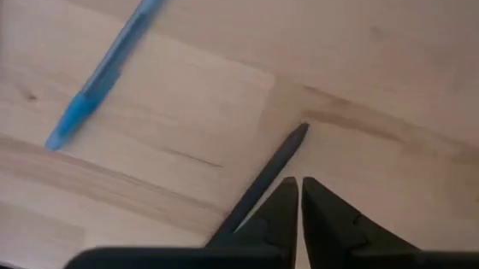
- Should you shift left or right to be lined up with the thin black pen at (273, 166)?
= left
- How far forward until the jaws are level with the thin black pen at (273, 166) in m? Number only.
= 0.063
